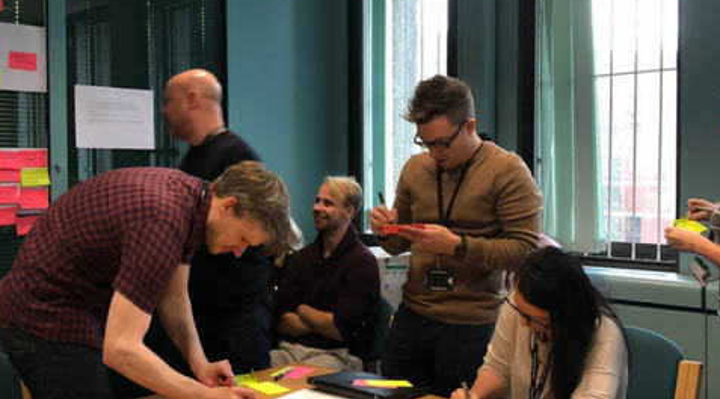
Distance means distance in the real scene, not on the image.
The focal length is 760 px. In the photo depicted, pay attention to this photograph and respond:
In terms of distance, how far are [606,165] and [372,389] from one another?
2114 mm

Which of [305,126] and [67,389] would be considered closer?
[67,389]

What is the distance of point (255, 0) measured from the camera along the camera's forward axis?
14.3 feet

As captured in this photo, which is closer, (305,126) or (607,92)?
(607,92)

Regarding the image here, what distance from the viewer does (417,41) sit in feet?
14.4

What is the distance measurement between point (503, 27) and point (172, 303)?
2.55 metres

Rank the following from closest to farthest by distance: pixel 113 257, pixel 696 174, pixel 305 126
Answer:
pixel 113 257 → pixel 696 174 → pixel 305 126

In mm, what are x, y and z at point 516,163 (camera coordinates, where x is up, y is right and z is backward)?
(112, 496, -2405)

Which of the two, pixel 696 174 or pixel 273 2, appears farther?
pixel 273 2

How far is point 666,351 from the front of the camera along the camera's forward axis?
212cm

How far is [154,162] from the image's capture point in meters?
3.93

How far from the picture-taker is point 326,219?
3267mm

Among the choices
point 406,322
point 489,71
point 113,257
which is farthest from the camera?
point 489,71

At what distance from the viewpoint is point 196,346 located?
2088mm

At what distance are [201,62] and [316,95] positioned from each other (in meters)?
0.82

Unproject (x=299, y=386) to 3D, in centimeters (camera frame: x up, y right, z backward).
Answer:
(-54, -17, -218)

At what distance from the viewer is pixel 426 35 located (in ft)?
14.2

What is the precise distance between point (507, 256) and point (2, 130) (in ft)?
7.77

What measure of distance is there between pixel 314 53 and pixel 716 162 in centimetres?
243

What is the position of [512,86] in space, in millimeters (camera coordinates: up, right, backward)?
(577, 782, -3906)

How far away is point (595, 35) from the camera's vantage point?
3.68 metres

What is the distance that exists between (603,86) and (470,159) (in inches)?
59.2

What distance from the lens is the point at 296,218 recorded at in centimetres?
458
